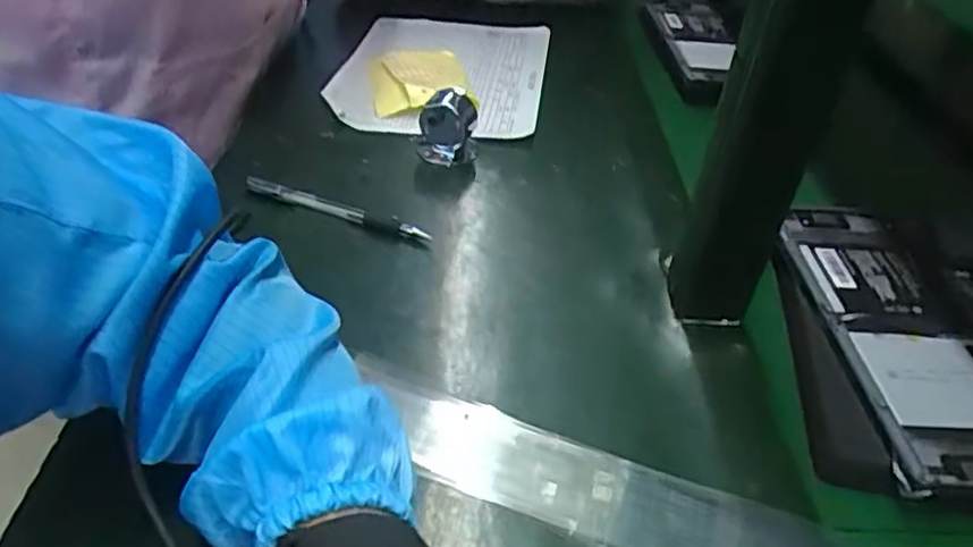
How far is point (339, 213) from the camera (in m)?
0.565
